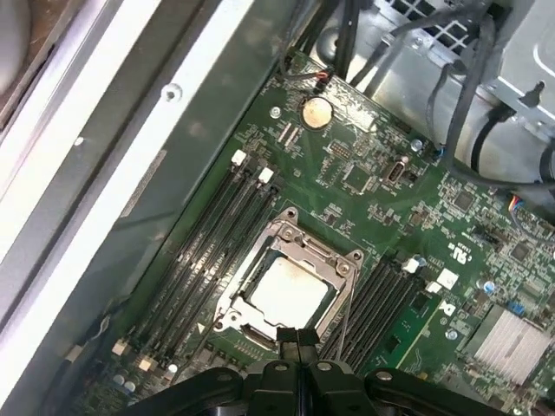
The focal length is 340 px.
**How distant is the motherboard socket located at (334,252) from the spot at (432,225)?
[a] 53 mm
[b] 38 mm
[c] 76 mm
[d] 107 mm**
c

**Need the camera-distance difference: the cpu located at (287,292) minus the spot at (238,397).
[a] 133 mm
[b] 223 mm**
a

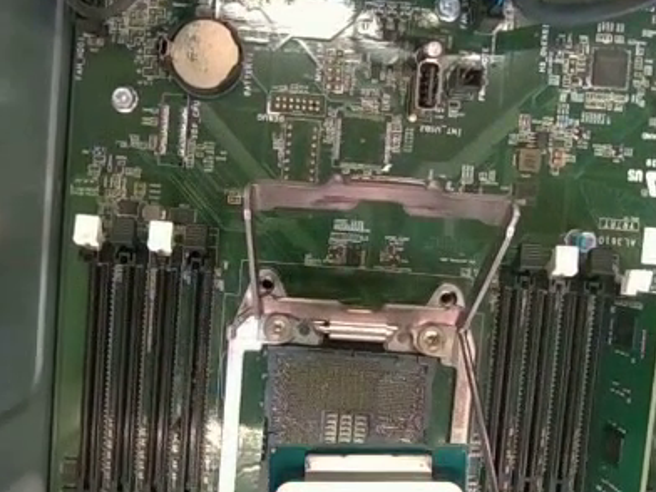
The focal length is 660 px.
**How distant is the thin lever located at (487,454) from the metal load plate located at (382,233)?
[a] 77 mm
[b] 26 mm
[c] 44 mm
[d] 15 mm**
a

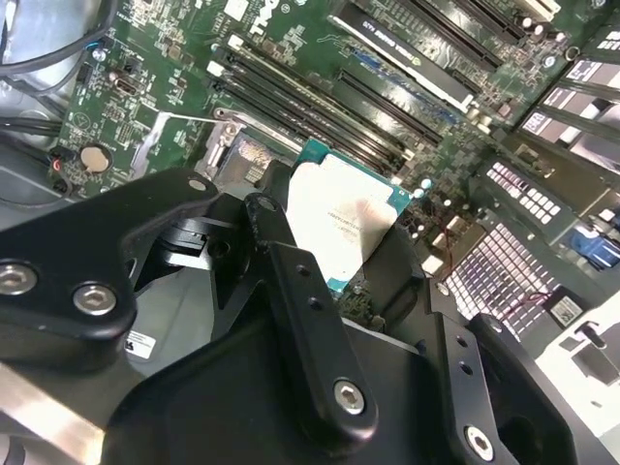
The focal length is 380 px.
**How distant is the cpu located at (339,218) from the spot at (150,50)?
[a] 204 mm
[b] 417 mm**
a

